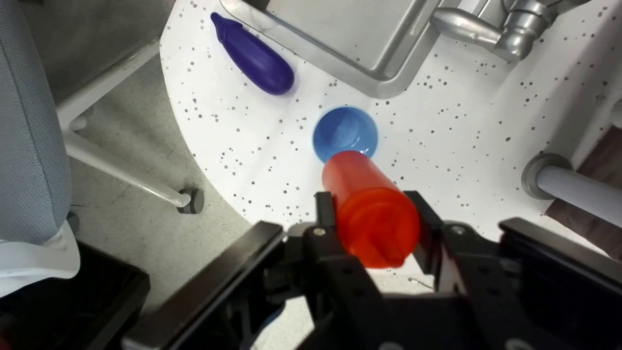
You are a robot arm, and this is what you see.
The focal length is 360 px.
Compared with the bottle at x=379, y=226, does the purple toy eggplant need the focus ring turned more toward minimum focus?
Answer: no
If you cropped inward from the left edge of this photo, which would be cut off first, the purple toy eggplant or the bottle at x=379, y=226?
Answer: the purple toy eggplant
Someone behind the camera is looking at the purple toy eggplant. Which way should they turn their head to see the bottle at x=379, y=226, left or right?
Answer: right
